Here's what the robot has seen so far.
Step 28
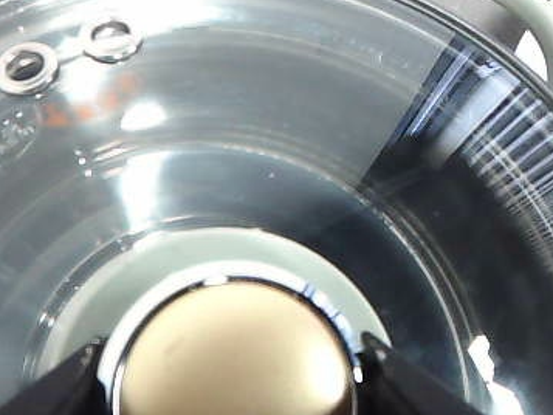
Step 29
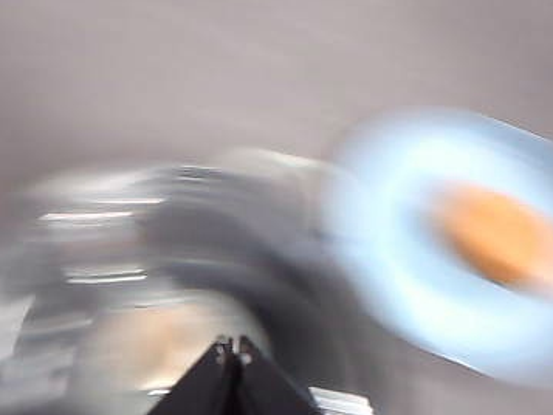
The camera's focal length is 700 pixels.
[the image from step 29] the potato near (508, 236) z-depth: 21.7 inches.
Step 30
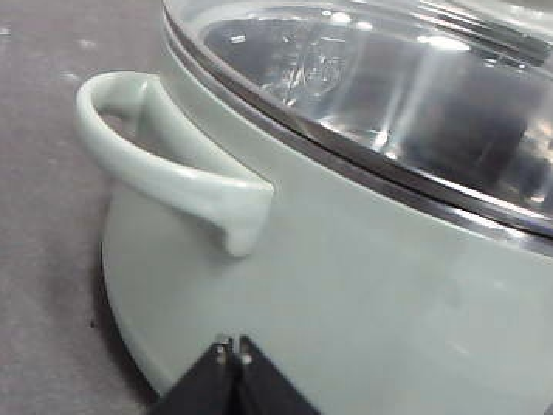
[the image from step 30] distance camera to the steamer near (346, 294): 7.6 inches.
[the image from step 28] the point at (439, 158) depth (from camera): 8.3 inches.
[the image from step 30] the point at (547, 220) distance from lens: 7.0 inches.
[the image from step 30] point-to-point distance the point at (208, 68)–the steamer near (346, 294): 3.1 inches.
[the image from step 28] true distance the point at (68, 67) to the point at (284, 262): 3.7 inches.
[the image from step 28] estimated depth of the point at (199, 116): 8.2 inches.
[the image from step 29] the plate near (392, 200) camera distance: 22.3 inches.
